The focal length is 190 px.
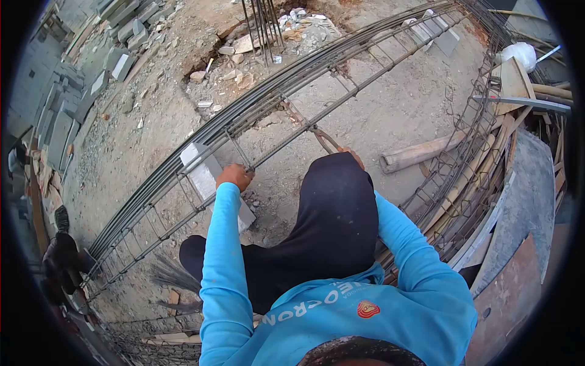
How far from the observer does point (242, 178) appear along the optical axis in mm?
492

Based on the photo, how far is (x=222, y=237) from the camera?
34.9 centimetres

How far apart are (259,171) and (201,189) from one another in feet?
0.876

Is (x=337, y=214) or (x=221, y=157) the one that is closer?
(x=337, y=214)

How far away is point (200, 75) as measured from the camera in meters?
0.896

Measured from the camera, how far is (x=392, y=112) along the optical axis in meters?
0.796

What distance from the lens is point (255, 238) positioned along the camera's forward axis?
72.4 centimetres

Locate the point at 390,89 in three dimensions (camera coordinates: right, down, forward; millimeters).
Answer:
(493, -324, 807)

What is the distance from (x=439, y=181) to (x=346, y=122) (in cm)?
57.6

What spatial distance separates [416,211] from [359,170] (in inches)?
25.07

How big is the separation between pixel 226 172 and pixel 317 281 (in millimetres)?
390

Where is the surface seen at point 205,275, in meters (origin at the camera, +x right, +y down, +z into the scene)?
(-0.172, 0.240, 0.282)

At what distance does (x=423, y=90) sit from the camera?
2.699 feet

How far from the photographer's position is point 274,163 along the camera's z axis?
777 millimetres

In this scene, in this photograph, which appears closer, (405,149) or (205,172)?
(205,172)

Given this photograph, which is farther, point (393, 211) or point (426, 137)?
point (426, 137)

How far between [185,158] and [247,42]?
0.816 m

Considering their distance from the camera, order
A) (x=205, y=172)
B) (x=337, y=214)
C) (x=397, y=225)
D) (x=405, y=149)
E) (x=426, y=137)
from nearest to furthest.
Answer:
(x=337, y=214)
(x=397, y=225)
(x=205, y=172)
(x=405, y=149)
(x=426, y=137)

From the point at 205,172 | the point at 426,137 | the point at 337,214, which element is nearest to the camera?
the point at 337,214

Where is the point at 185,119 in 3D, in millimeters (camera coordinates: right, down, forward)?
(-527, -170, 798)

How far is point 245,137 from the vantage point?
802 mm

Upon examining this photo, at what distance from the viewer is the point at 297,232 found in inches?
13.19

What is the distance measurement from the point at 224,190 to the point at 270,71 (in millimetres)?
748
